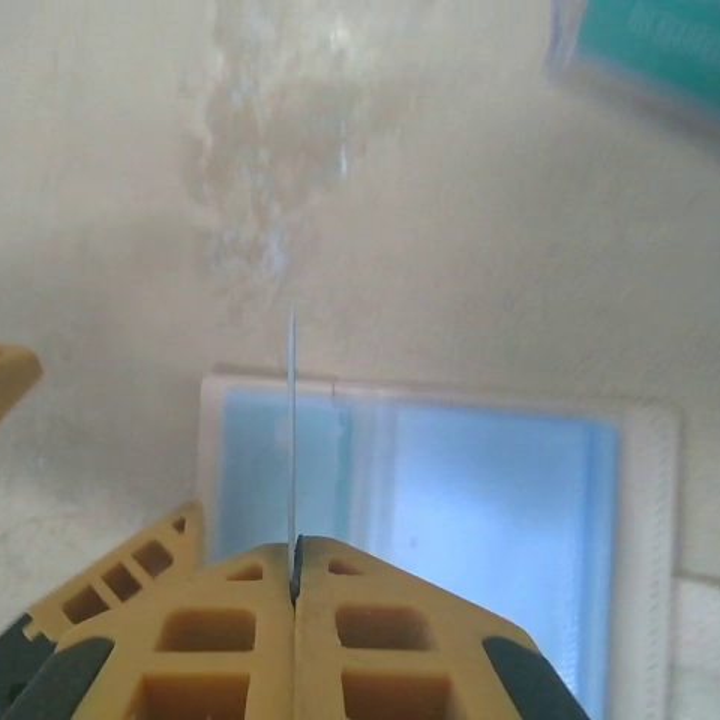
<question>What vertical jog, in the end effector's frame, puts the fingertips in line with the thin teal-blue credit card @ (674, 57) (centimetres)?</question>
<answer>Up: 7.3 centimetres</answer>
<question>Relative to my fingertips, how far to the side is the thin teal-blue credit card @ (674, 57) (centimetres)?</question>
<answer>Right: 8.9 centimetres</answer>
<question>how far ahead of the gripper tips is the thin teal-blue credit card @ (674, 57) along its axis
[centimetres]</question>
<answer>9.0 centimetres</answer>
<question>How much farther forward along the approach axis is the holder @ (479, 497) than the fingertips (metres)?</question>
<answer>0.069 metres</answer>
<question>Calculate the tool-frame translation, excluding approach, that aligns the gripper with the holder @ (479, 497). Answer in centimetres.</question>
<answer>Right: 5.3 centimetres, down: 4.3 centimetres</answer>
